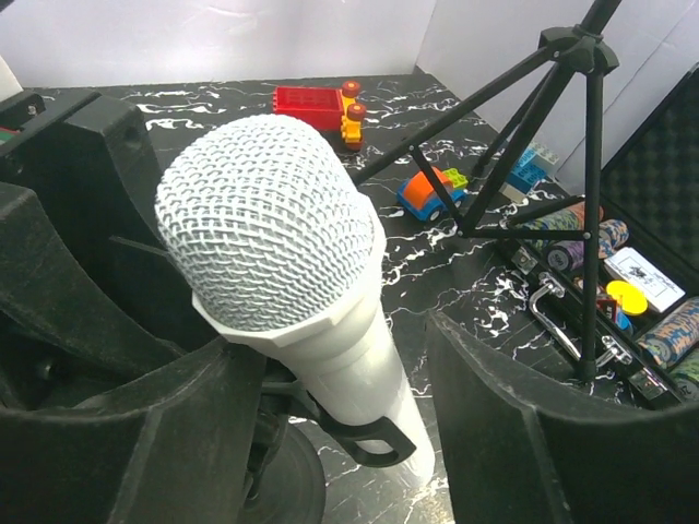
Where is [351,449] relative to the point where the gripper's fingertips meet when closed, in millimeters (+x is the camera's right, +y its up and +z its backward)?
(2, -56, -27)

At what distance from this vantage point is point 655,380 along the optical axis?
0.432 m

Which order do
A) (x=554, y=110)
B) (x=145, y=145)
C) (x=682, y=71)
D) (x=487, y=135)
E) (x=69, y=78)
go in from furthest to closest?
1. (x=487, y=135)
2. (x=554, y=110)
3. (x=69, y=78)
4. (x=682, y=71)
5. (x=145, y=145)

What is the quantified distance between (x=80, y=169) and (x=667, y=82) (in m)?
0.708

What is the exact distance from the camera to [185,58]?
2.193 ft

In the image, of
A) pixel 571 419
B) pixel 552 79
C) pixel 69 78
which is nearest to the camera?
pixel 571 419

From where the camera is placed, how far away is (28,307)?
0.305 feet

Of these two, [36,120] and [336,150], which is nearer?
[36,120]

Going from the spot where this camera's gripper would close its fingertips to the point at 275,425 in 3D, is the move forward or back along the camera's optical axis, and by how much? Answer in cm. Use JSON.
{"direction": "forward", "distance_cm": 1.9}

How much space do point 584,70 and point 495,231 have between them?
0.615ft

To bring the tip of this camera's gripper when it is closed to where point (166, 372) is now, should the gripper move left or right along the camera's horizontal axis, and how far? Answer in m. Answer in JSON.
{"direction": "left", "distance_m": 0.038}

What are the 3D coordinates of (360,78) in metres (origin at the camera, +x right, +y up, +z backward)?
(0.021, 0.355, -0.804)

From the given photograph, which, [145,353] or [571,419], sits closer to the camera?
[571,419]

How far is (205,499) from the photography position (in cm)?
8.4

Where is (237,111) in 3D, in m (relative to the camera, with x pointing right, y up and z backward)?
(-0.166, 0.227, -0.628)

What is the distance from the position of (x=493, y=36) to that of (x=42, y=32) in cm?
70.0

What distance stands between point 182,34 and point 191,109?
0.139 metres

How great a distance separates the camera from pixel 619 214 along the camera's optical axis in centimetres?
62.3

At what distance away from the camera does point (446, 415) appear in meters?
0.114

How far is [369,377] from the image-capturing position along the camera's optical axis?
0.430 ft

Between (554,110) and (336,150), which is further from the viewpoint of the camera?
(554,110)

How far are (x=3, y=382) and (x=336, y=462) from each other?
0.272 m

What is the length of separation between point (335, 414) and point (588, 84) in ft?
1.228

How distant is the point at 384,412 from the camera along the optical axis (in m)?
0.151

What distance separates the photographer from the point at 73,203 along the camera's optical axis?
0.413 feet

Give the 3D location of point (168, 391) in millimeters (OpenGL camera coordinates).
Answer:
(-34, -23, -80)

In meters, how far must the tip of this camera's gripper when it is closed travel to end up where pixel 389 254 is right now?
0.365
